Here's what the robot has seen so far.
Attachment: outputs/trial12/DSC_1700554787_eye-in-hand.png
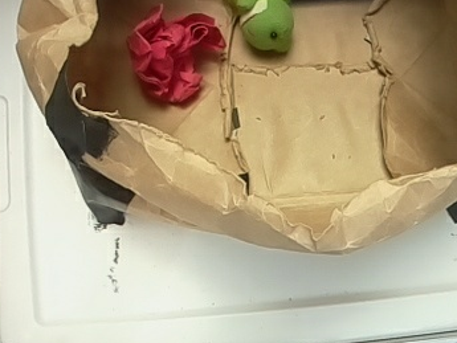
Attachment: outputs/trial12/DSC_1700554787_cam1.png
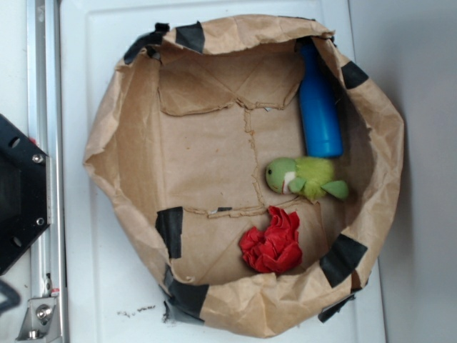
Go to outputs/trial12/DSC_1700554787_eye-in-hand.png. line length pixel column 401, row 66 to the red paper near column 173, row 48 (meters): 0.15
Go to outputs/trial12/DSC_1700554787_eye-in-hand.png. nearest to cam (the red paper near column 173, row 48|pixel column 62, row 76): pixel column 62, row 76
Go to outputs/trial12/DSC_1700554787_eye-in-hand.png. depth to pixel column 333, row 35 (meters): 0.31
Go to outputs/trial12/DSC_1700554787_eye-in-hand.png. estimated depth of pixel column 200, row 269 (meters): 0.28
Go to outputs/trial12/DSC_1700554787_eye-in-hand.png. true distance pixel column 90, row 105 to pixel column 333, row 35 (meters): 0.17
